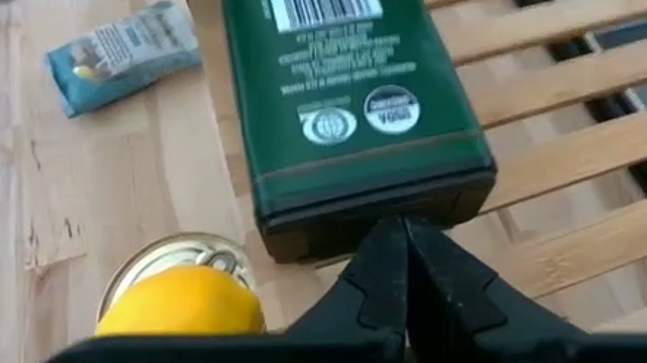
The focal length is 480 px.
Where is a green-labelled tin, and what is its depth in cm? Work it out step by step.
Pixel: (366, 150)
Opposite edges: (240, 116), (458, 80)
Size in the image = sqrt((458 - 240)^2 + (116 - 80)^2) = 221 px
True size: about 5.5 cm
Distance from the camera = focal length * true size / size in the image = 480 * 5.5 / 221 = 11.9 cm
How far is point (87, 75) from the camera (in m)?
0.343
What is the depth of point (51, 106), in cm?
35.7
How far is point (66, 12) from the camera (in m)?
0.403
